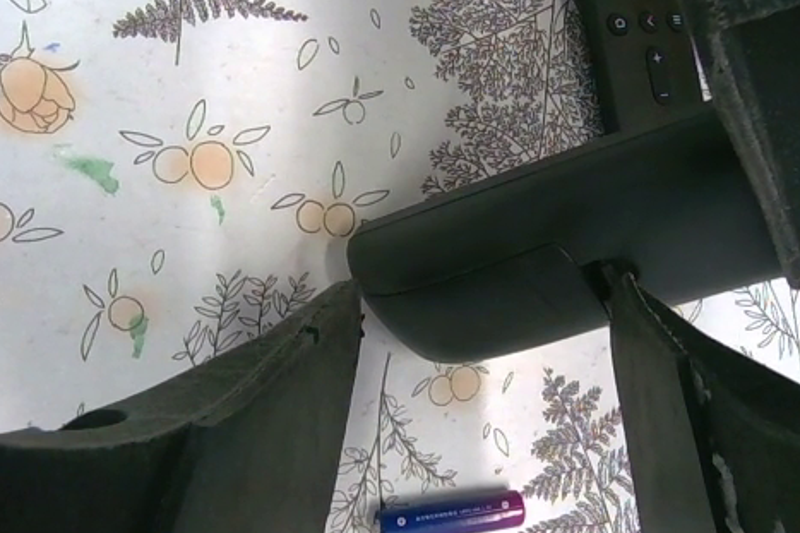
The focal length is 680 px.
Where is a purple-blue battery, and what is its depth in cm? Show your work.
Location: (442, 520)
Edge pixels: (377, 529), (525, 510)
Size in the image = sqrt((525 - 377)^2 + (529 - 510)^2) = 149 px
Physical size ≈ 4.3 cm
Depth = focal length * physical size / size in the image = 680 * 4.3 / 149 = 19.6 cm
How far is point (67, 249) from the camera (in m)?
0.16
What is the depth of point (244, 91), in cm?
18.3
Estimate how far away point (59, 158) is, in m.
0.16
